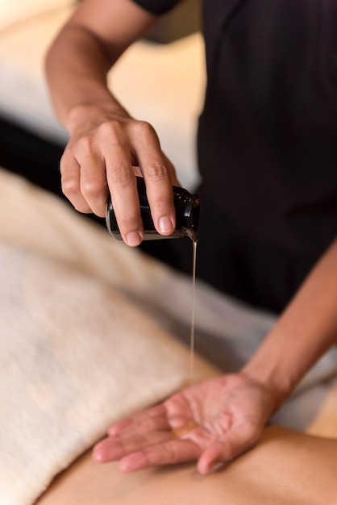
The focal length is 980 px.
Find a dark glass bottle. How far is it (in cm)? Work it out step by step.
Location: (181, 214)
Edges: (106, 217), (199, 213)
Size in pixels = √((199 − 106)² + (217 − 213)²) = 93 px
Physical size ≈ 8.0 cm
Depth = focal length × physical size ÷ size in pixels = 980 × 8.0 ÷ 93 = 84.3 cm
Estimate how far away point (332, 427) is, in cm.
108.0
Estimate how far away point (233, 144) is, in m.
1.18
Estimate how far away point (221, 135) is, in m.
1.19
